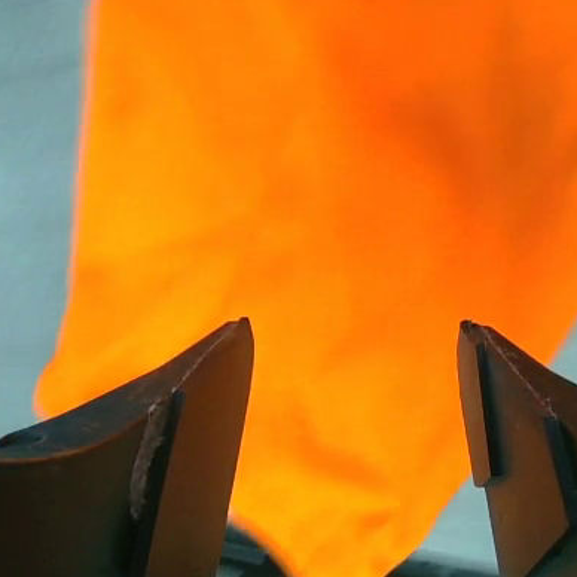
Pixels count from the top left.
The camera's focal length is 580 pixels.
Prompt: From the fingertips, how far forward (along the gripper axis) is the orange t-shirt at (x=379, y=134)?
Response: 7.0 centimeters

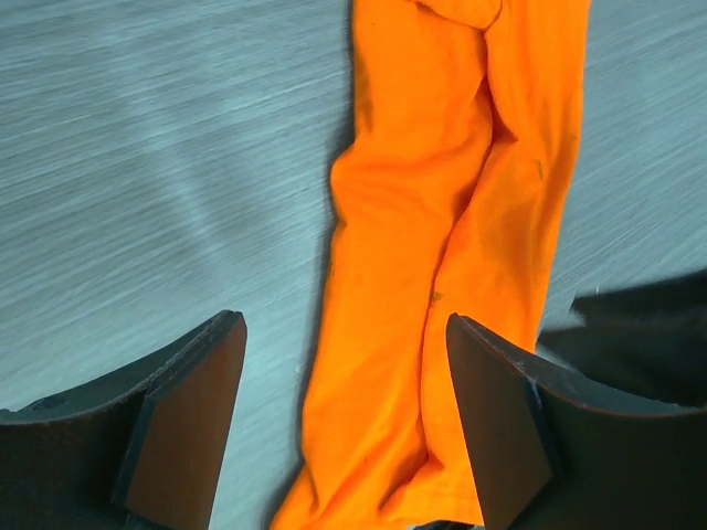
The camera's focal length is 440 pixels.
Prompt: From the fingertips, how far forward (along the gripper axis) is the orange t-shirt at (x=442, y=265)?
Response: 11.1 centimeters

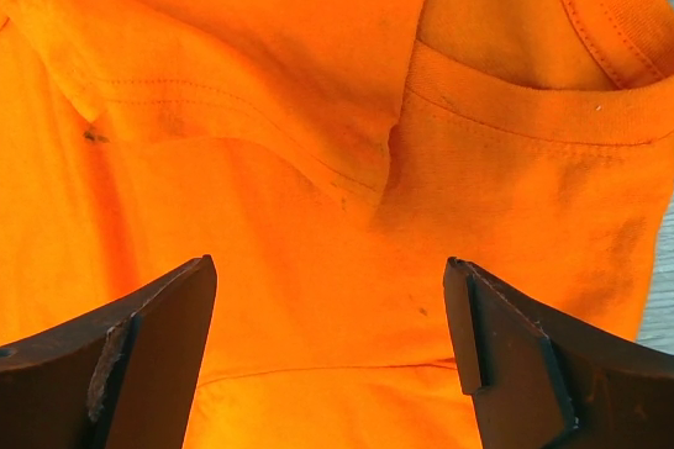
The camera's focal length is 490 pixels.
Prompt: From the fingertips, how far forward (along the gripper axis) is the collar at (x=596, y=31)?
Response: 5.4 centimeters

